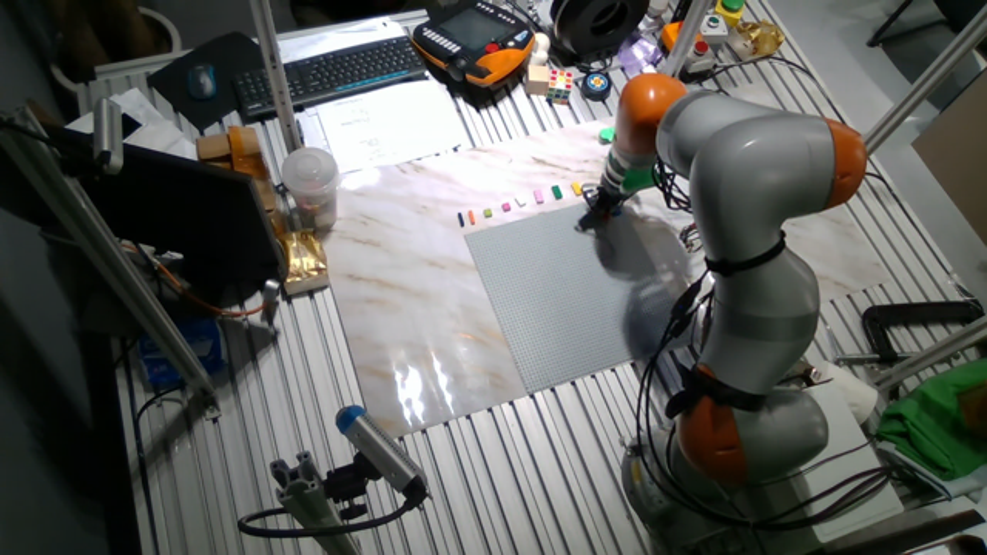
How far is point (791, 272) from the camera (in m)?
0.887
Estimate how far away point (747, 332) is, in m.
0.922
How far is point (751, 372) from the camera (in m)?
0.928
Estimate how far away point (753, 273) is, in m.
0.887
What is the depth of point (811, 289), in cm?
90.2
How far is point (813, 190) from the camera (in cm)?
84.4
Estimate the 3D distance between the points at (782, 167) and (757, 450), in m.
0.386
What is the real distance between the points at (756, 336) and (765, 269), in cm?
9.6
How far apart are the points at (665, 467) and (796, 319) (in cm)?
38.9
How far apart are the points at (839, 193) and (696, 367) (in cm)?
30.1
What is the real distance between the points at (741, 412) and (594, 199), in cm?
66.5
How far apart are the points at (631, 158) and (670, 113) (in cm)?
24.1
